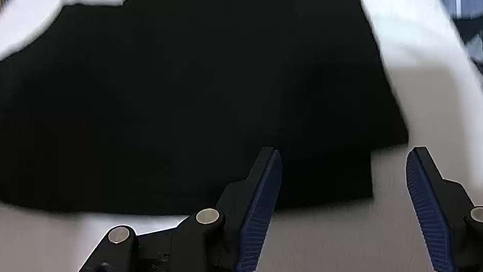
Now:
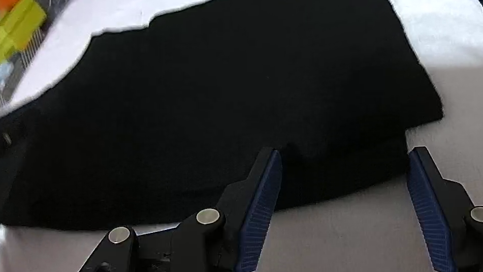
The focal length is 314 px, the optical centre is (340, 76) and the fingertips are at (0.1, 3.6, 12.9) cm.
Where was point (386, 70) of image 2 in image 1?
[360, 85]
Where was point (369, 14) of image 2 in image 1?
[349, 29]
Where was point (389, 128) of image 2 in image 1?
[356, 149]
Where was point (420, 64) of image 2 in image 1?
[391, 83]
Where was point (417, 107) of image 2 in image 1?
[384, 129]
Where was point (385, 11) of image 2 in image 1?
[364, 28]
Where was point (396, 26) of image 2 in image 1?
[373, 44]
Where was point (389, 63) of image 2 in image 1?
[363, 79]
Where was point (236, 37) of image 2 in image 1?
[211, 34]
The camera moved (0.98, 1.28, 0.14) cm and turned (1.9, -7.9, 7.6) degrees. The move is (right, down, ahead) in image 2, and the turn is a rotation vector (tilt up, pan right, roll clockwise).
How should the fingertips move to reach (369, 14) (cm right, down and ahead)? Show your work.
Match in image 1: (349, 29)
Lens distortion: small
With the camera's turn undone = (349, 29) rotated by (-1.9, 7.9, -7.6) degrees = (387, 35)
Disparity in y = 35 - 14 = 21 px
Pixels from centre = 35 - 76 = -41 px
Depth = (focal length * move down - pixels from centre * move ahead) / disparity = (314 * 1.28 - (-41) * 0.14) / 21 = (401.92 - (-5.74)) / 21 = 407.66 / 21 = 19.4 cm
Right of the camera = (x - centre x) * depth / focal length = (369 - 340) * 19.4 / 314 = 1.8 cm
Down from the camera = (y - centre y) * depth / focal length = (14 - 76) * 19.4 / 314 = -3.8 cm
From the fingertips = (right, down, depth) - fingertips = (1.8, -3.8, 19.4) - (0.1, 3.6, 12.9) = (1.7, -7.4, 6.5) cm
Would closing now pinch that exact spot? no
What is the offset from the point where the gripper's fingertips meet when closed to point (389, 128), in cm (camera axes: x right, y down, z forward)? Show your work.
Match in image 1: (356, 149)
Lens distortion: small
With the camera's turn undone = (356, 149) rotated by (-1.9, 7.9, -7.6) degrees = (411, 156)
Disparity in y = 156 - 128 = 28 px
Pixels from centre = 156 - 76 = 80 px
Depth = (focal length * move down - pixels from centre * move ahead) / disparity = (314 * 1.28 - 80 * 0.14) / 28 = (401.92 - 11.2) / 28 = 390.72 / 28 = 14.0 cm
Right of the camera = (x - centre x) * depth / focal length = (389 - 340) * 14.0 / 314 = 2.2 cm
Down from the camera = (y - centre y) * depth / focal length = (128 - 76) * 14.0 / 314 = 2.3 cm
From the fingertips = (right, down, depth) - fingertips = (2.2, 2.3, 14.0) - (0.1, 3.6, 12.9) = (2.1, -1.3, 1.1) cm
Would closing now pinch that exact spot? maybe
